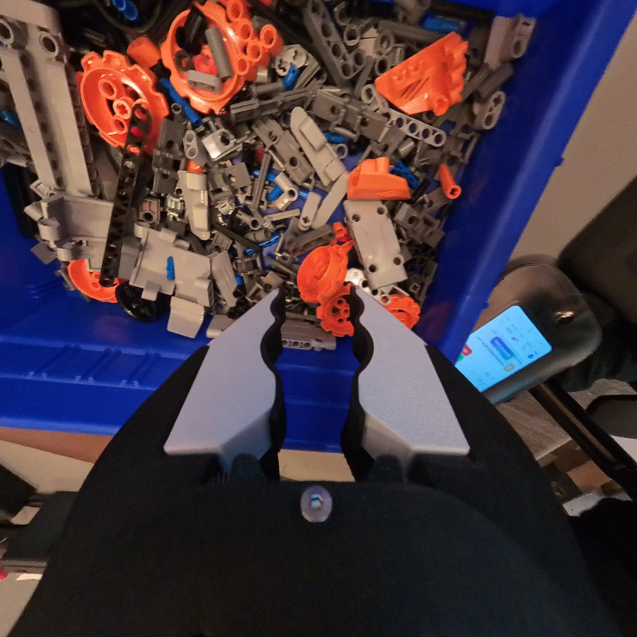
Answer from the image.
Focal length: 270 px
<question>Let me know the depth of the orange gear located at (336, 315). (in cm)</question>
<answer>18.1</answer>
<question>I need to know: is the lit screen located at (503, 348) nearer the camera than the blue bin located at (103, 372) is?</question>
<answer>no</answer>
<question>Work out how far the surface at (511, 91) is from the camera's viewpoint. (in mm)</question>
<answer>133</answer>
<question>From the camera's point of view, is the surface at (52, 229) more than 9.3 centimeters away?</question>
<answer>yes</answer>
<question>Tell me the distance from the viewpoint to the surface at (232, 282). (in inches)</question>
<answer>7.2</answer>
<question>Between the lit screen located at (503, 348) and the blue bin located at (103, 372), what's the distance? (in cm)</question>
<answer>27.4</answer>
